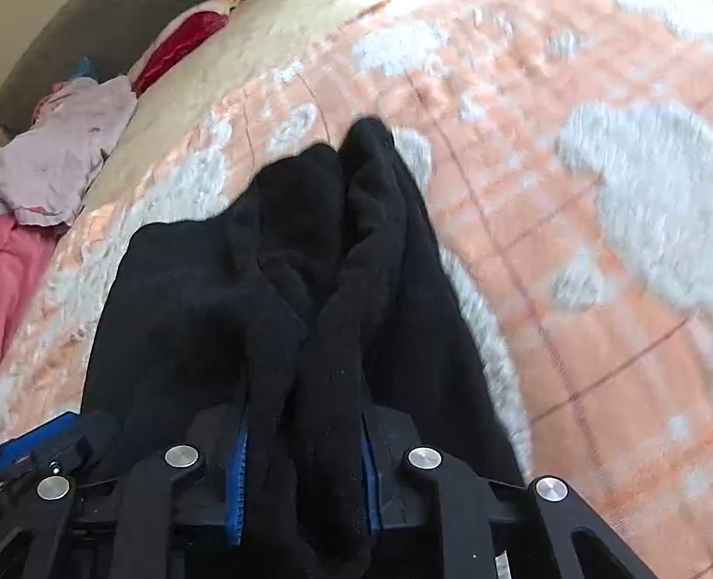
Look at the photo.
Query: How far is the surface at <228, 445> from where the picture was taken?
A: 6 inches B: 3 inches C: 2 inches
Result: B
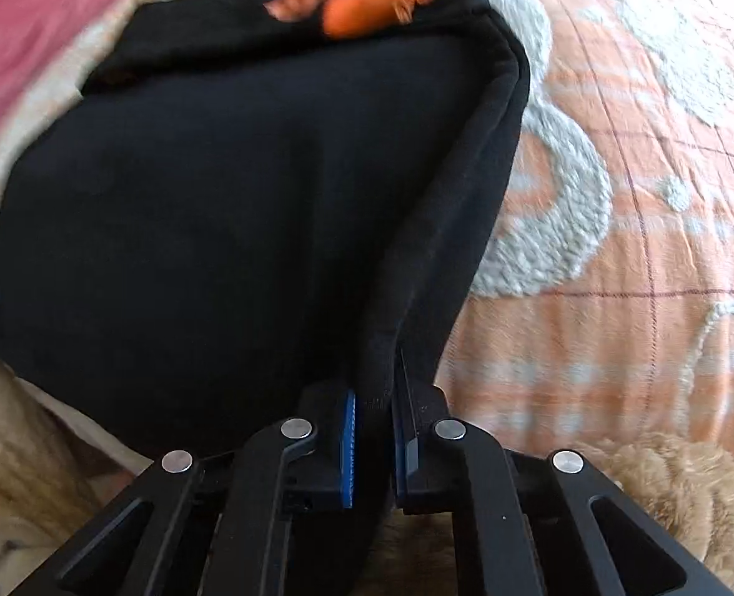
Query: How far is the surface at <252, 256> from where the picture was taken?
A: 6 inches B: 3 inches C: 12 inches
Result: A
